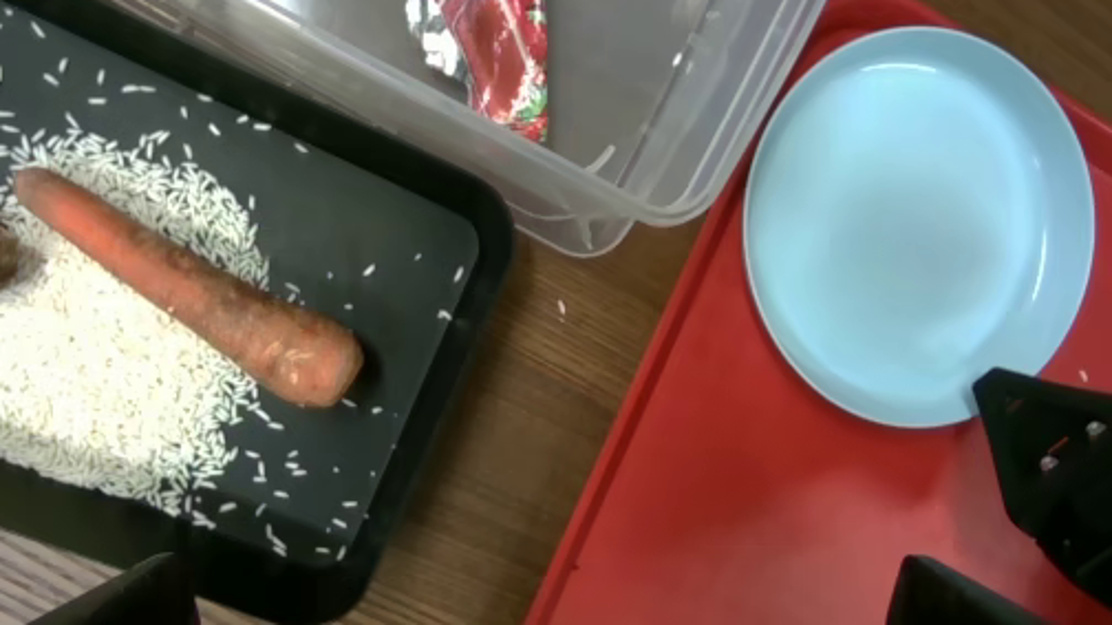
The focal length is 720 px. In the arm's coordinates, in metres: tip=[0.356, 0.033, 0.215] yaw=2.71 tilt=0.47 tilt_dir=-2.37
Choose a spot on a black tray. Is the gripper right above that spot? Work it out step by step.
Black tray: at (420, 418)
Where the gripper would land: (455, 404)
Error right in the picture: about -0.015 m
Error up in the picture: about -0.006 m
Picture right, in the arm's axes = (cos(yaw), sin(yaw)) = (cos(2.71), sin(2.71)) = (-0.908, 0.418)
Picture up, in the arm's axes = (-sin(yaw), cos(yaw)) = (-0.418, -0.908)
Move = error right * picture right + error up * picture up = -0.015 * (-0.908, 0.418) + (-0.006) * (-0.418, -0.908) = (0.016, -0.001) m
New position = tip + move = (0.356, 0.033) + (0.016, -0.001) = (0.372, 0.032) m
Distance to move = sqrt(0.016^2 + (-0.001)^2) = 0.016 m
Lined up (within 0.02 m)? 0.016 < 0.02, so yes
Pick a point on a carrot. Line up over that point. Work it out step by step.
Carrot: at (195, 292)
Where the gripper would land: (455, 404)
Error right in the picture: about -0.099 m
Error up in the picture: about 0.046 m
Picture right, in the arm's axes = (cos(yaw), sin(yaw)) = (cos(2.71), sin(2.71)) = (-0.908, 0.418)
Picture up, in the arm's axes = (-sin(yaw), cos(yaw)) = (-0.418, -0.908)
Move = error right * picture right + error up * picture up = -0.099 * (-0.908, 0.418) + 0.046 * (-0.418, -0.908) = (0.071, -0.083) m
New position = tip + move = (0.356, 0.033) + (0.071, -0.083) = (0.427, -0.050) m
Distance to move = sqrt(0.071^2 + (-0.083)^2) = 0.109 m
Lined up before the move (within 0.02 m)? 0.109 >= 0.02, so no
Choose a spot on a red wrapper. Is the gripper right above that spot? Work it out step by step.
Red wrapper: at (493, 20)
Where the gripper would land: (455, 404)
Error right in the picture: about 0.013 m
Error up in the picture: about 0.160 m
Picture right, in the arm's axes = (cos(yaw), sin(yaw)) = (cos(2.71), sin(2.71)) = (-0.908, 0.418)
Picture up, in the arm's axes = (-sin(yaw), cos(yaw)) = (-0.418, -0.908)
Move = error right * picture right + error up * picture up = 0.013 * (-0.908, 0.418) + 0.160 * (-0.418, -0.908) = (-0.079, -0.140) m
New position = tip + move = (0.356, 0.033) + (-0.079, -0.140) = (0.277, -0.107) m
Distance to move = sqrt((-0.079)^2 + (-0.140)^2) = 0.161 m
Lined up (within 0.02 m)? 0.161 >= 0.02, so no
